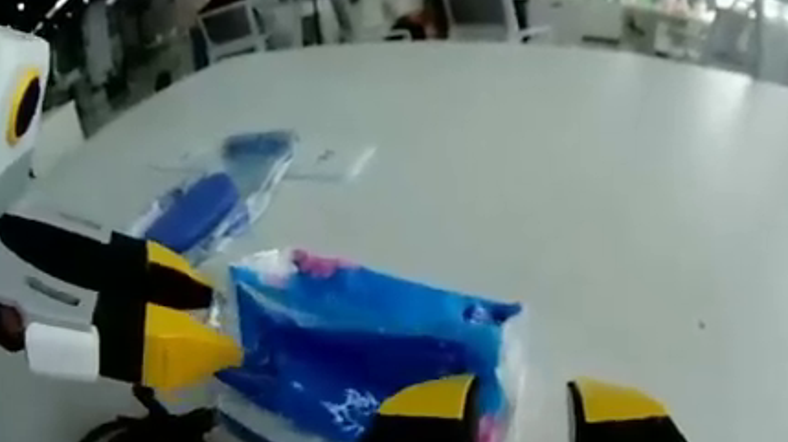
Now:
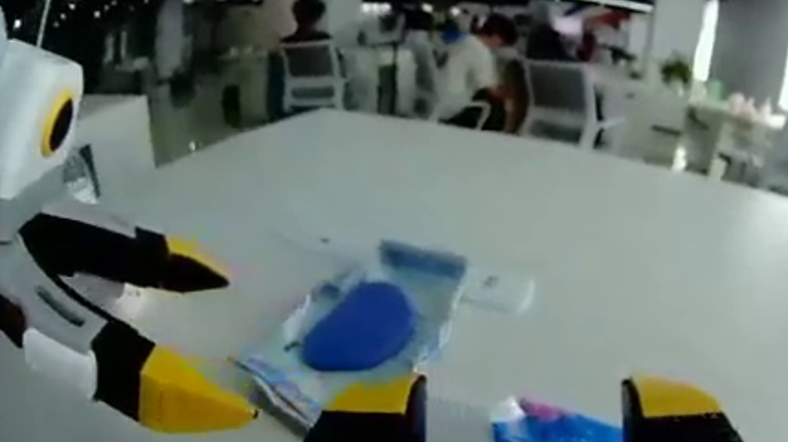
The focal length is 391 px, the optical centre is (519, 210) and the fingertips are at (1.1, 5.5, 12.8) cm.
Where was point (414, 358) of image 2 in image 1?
[219, 232]
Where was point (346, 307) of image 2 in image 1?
[182, 203]
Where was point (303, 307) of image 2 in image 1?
[150, 212]
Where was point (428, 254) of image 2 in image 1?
[261, 136]
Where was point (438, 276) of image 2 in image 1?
[265, 155]
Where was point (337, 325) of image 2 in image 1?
[170, 219]
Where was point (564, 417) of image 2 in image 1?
[340, 270]
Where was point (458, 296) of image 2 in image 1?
[281, 170]
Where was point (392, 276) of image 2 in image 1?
[228, 166]
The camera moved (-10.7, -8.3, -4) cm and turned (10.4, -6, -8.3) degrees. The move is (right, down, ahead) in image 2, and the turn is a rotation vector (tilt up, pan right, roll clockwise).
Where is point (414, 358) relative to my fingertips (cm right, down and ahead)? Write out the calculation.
In image 1: (219, 232)
Lens distortion: too large to triangulate
Depth by eye ~ 26.5 cm
Right of the camera ~ -7.8 cm
Down from the camera ~ 10.9 cm
Offset = (right, down, depth) - fingertips = (-7.8, 10.9, 26.5) - (1.1, 5.5, 12.8) = (-8.9, 5.4, 13.7) cm
Is that point where the fingertips would close? no
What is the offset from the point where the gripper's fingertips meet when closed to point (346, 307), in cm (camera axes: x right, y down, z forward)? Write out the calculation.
In image 1: (182, 203)
Lens distortion: too large to triangulate
Depth by eye ~ 30.2 cm
Right of the camera ~ -14.8 cm
Down from the camera ~ 8.3 cm
Offset = (right, down, depth) - fingertips = (-14.8, 8.3, 30.2) - (1.1, 5.5, 12.8) = (-15.9, 2.8, 17.4) cm
Is that point where the fingertips would close? no
